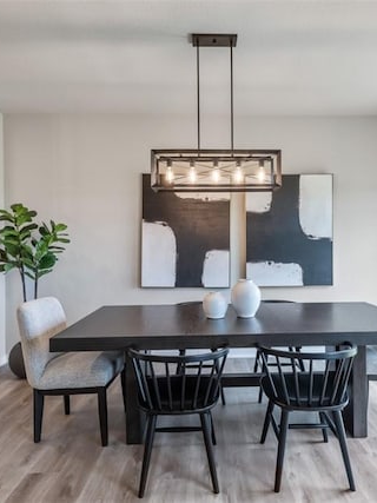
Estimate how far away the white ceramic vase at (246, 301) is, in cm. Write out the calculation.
Endpoints: (246, 279), (246, 318)
Physical span: about 28.6 cm
Span in the image = 318 - 279 = 39 px
Focal length: about 380 px
Distance = focal length * physical span / span in the image = 380 * 28.6 / 39 = 278.7 cm
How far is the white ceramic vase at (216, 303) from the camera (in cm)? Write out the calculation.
Endpoints: (215, 291), (215, 319)
Physical span: about 19.9 cm
Span in the image = 319 - 291 = 28 px
Distance = focal length * physical span / span in the image = 380 * 19.9 / 28 = 270.1 cm
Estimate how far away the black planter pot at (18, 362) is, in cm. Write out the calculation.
Endpoints: (15, 343), (21, 379)
Physical span: about 35.8 cm
Span in the image = sqrt((21 - 15)^2 + (379 - 343)^2) = 36 px
Distance = focal length * physical span / span in the image = 380 * 35.8 / 36 = 377.9 cm
